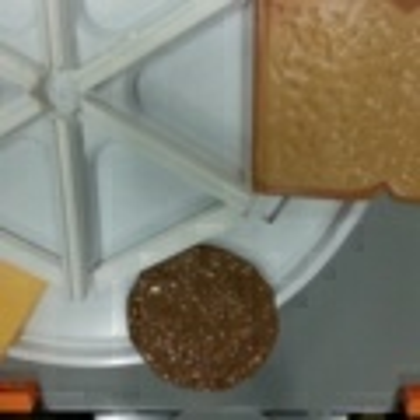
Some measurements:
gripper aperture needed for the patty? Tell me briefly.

Close to 2.8 in.

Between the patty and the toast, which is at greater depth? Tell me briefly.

Probably the patty.

